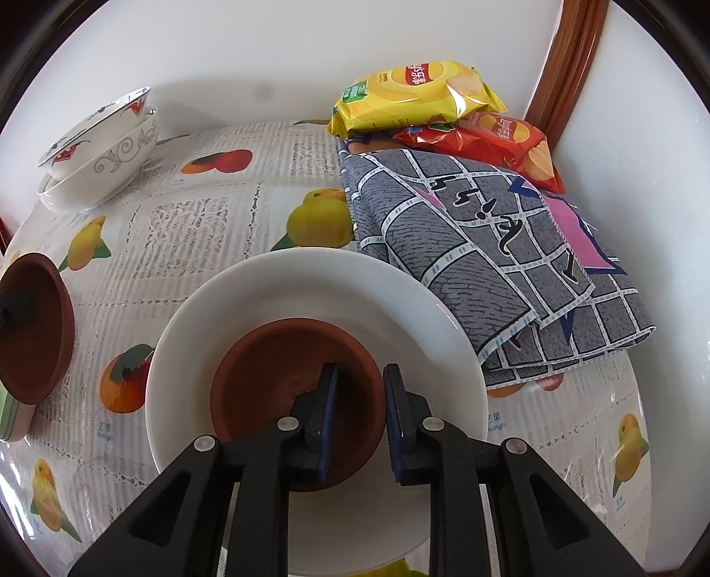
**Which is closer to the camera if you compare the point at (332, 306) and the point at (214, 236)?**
The point at (332, 306).

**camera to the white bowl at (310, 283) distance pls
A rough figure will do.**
Roughly 0.11 m.

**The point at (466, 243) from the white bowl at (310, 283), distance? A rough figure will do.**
Roughly 0.07 m.

